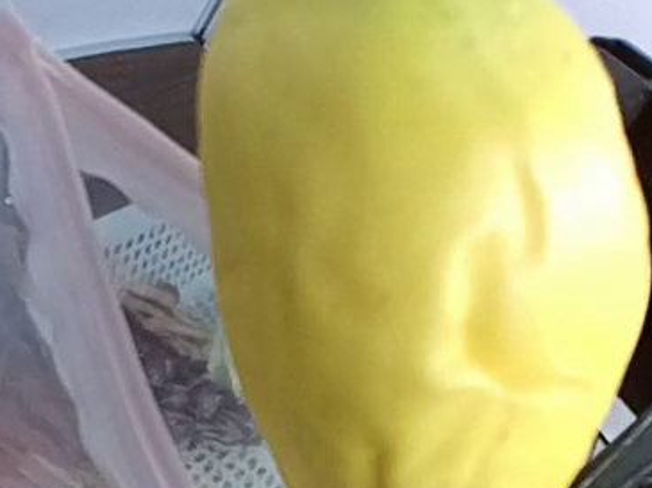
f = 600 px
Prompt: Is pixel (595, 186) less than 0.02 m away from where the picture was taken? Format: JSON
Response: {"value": false}

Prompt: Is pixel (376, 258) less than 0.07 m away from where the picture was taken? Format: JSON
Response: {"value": true}

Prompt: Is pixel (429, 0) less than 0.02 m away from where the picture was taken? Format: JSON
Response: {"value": false}

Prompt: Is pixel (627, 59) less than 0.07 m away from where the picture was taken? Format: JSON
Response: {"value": false}

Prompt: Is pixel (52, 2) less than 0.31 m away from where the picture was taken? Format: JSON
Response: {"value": false}

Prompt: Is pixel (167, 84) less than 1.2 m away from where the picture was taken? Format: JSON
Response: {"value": true}

